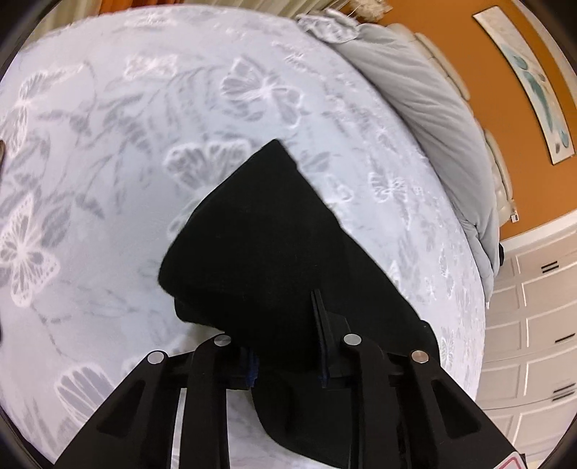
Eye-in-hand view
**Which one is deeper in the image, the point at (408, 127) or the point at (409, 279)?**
The point at (408, 127).

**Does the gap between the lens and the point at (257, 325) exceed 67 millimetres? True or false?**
True.

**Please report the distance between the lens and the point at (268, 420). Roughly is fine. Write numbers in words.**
One hundred twenty-six millimetres.

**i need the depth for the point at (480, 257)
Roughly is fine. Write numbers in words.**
Eight hundred sixty-five millimetres.

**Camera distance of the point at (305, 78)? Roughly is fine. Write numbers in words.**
Three hundred twenty millimetres.

